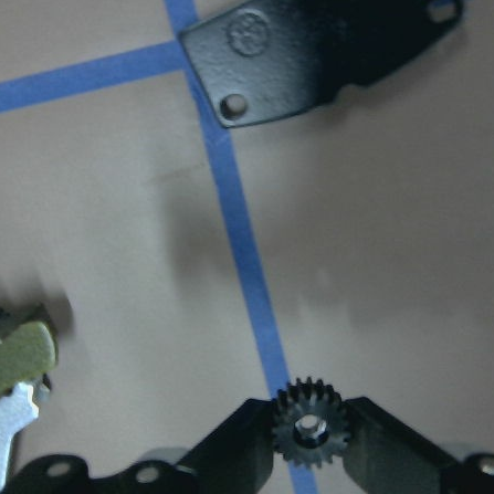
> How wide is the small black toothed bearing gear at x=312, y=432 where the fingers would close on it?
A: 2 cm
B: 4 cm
A
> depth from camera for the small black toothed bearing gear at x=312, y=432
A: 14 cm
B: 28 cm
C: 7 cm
A
